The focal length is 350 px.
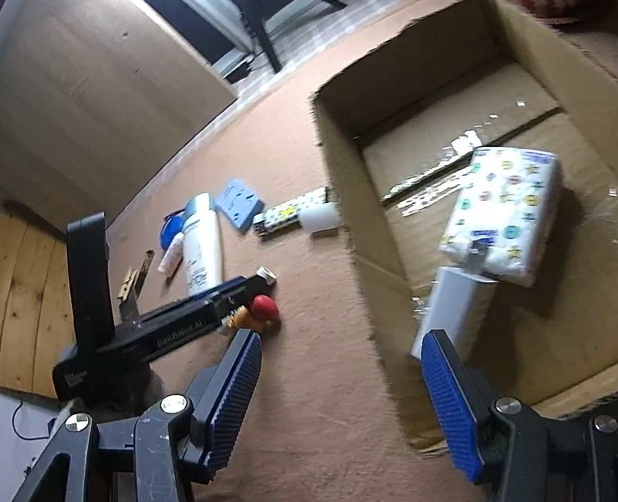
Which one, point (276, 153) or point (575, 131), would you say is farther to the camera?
point (276, 153)

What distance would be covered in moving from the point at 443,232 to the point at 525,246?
6.9cm

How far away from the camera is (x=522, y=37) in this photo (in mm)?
176

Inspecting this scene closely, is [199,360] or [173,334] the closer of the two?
[173,334]

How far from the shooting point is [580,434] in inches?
2.25

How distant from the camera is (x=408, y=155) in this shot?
24.6cm

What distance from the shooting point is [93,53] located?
1.310 feet

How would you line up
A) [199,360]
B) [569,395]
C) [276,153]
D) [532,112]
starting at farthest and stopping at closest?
[276,153] → [199,360] → [532,112] → [569,395]

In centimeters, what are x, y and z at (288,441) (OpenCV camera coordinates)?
(-1.8, 14.0, 23.1)

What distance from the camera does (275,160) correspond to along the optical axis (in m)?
0.359

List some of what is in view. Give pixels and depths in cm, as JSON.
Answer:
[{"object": "patterned tissue pack", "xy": [505, 210], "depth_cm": 15.8}, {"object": "white charger", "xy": [457, 306], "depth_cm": 14.5}, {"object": "cardboard box", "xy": [354, 193], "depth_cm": 22.0}]

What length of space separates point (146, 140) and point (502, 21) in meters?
0.548

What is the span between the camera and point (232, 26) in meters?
0.470

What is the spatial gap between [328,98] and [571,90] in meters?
0.178

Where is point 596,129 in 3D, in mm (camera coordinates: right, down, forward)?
(169, -73, 146)

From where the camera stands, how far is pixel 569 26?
189mm

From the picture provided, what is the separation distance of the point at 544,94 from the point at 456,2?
92 millimetres

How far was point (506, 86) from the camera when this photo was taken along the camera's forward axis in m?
0.208
